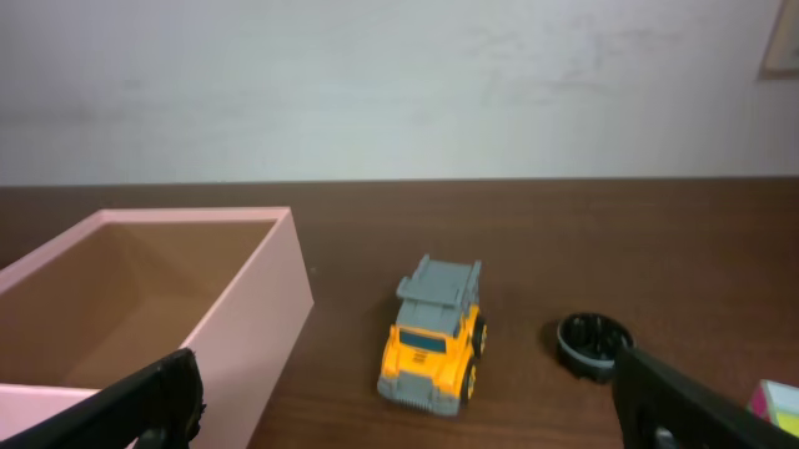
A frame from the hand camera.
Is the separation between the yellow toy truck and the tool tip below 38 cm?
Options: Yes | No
Yes

